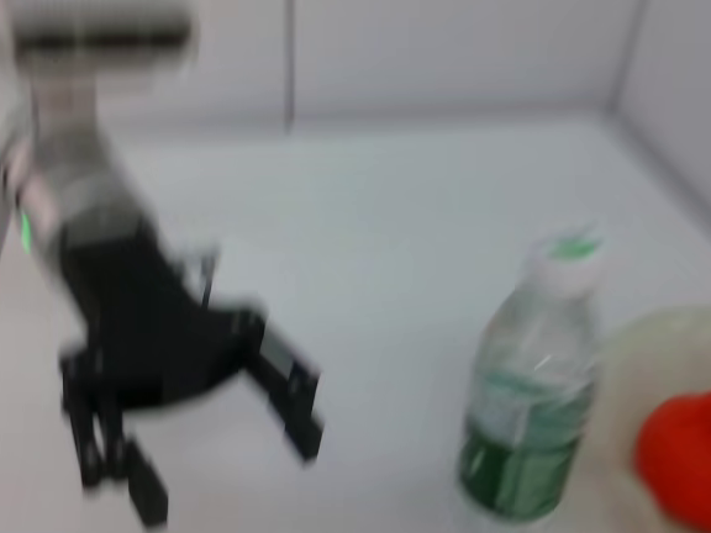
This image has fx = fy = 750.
Question: Distance of pixel 232,528 from the lens? A rough figure will do.
Answer: Around 41 cm.

Question: Camera distance of pixel 19,301? A rough figure will do.
Answer: Its depth is about 55 cm.

Question: Which has more distance from the camera: pixel 410,507 or pixel 52,288?
Answer: Pixel 52,288 is further.

Question: Give the 3D distance separating pixel 410,507 and pixel 238,246. A rough figure will do.
Answer: Around 27 cm.

Question: Distance from pixel 388,357 to pixel 232,528? A rough figure will do.
Answer: It comes to 16 cm.

Question: Tell me how far into the scene pixel 238,246 sits, measured from the camera. A rough figure will do.
Answer: Looks like 61 cm.

Question: From where this photo was taken, how far away is pixel 388,357? A rough figure will do.
Answer: About 52 cm from the camera.

